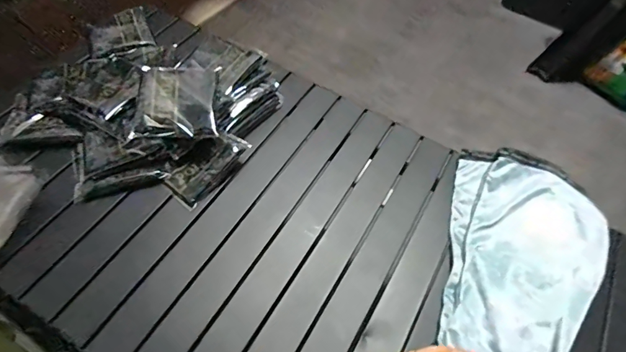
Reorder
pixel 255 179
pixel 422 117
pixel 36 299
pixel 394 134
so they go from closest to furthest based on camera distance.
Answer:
pixel 36 299
pixel 255 179
pixel 394 134
pixel 422 117

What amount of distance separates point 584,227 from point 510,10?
1534 millimetres

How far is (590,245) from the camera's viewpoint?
617 millimetres

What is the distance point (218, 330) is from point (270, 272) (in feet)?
0.340

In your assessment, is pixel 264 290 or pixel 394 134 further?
pixel 394 134

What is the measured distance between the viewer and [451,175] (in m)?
0.690

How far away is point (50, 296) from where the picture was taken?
0.506 metres

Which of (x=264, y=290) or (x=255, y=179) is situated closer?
(x=264, y=290)

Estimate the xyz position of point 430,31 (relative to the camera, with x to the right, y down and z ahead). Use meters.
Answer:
(0.490, -0.601, 1.661)

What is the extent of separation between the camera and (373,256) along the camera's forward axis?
596 mm

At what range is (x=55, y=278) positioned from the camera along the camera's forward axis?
0.508 m

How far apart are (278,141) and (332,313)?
1.023ft

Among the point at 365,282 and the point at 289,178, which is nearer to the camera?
the point at 365,282

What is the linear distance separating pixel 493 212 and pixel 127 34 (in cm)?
77.8

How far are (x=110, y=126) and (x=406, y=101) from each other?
106.8cm

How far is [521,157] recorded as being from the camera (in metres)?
0.660

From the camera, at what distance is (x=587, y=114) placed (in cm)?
143.8

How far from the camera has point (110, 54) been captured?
751mm

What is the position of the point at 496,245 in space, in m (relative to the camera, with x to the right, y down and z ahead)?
(0.279, 0.107, 0.606)

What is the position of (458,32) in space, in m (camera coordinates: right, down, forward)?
(0.612, -0.607, 1.690)

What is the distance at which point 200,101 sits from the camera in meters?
0.628

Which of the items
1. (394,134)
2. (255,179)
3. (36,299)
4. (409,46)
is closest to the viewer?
(36,299)

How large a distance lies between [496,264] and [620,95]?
128.6 centimetres
